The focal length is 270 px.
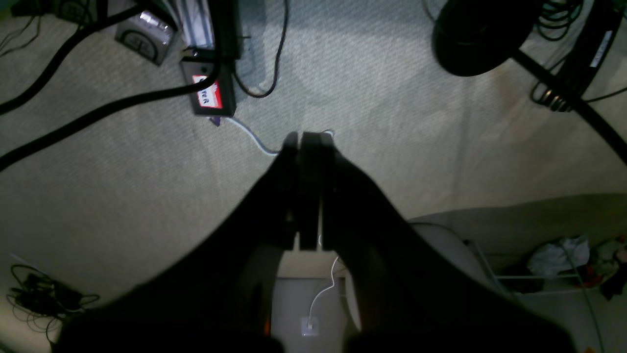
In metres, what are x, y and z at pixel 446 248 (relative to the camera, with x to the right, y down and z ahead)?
(0.504, 0.272, 1.020)

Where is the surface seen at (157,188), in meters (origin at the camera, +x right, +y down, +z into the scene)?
(-0.493, 0.035, 0.846)

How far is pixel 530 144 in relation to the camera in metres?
0.805

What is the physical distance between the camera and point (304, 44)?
58.1cm

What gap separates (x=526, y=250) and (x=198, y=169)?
4.747 ft

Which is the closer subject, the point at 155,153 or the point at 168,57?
the point at 168,57

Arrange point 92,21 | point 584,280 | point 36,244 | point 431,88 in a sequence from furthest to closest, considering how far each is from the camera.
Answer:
point 584,280 > point 36,244 > point 431,88 > point 92,21

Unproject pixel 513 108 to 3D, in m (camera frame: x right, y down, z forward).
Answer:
(0.536, -0.183, 0.716)

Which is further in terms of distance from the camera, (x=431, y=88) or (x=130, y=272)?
(x=130, y=272)

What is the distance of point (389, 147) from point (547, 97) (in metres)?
0.421

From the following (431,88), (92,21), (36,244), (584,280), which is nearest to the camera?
(92,21)

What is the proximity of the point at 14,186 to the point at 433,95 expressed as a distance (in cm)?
124.8

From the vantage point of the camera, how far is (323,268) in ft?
3.746

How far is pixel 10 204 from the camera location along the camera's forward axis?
0.854 meters

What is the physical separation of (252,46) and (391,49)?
305mm

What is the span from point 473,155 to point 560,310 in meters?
1.005

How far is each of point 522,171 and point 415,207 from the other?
1.174ft

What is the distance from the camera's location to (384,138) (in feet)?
2.496

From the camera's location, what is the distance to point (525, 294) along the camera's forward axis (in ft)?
4.119

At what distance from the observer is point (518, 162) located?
2.786 ft

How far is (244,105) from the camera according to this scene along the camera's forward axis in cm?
67.1

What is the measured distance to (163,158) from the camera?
77.1 centimetres
